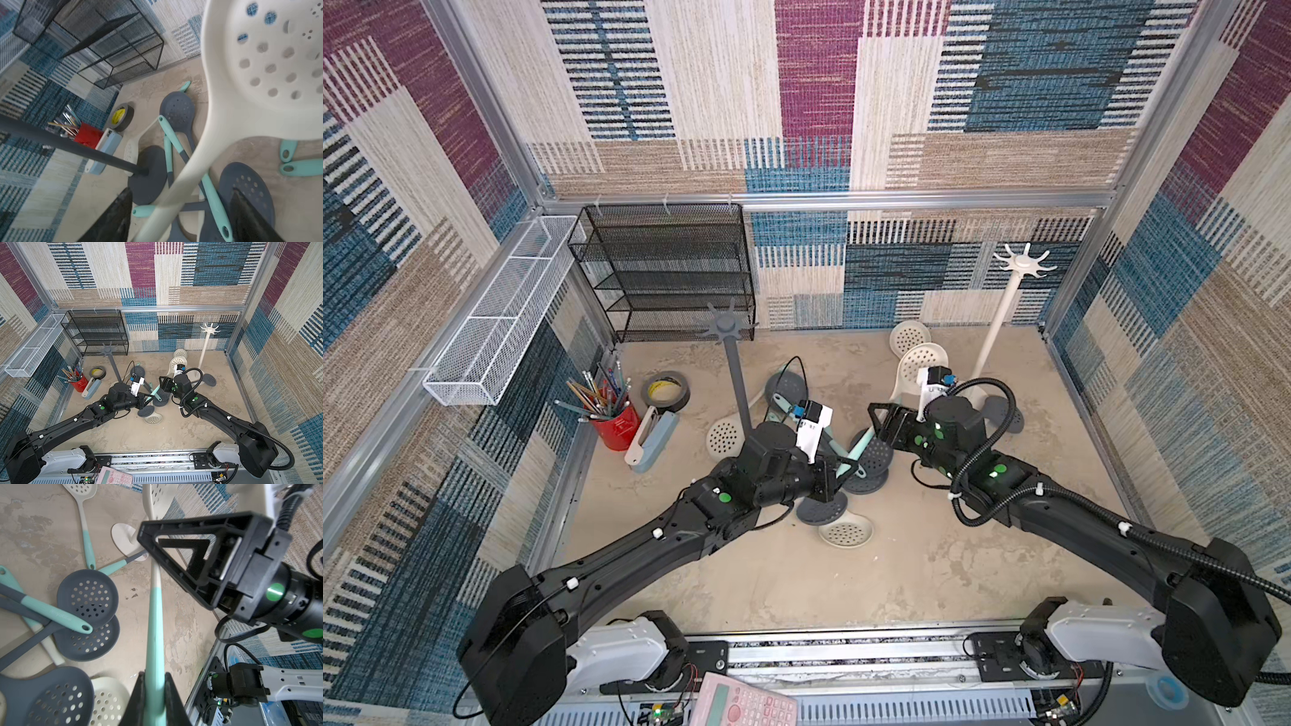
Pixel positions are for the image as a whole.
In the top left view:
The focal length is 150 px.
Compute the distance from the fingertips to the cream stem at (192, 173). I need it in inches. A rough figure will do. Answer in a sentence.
That's about 1 inch.
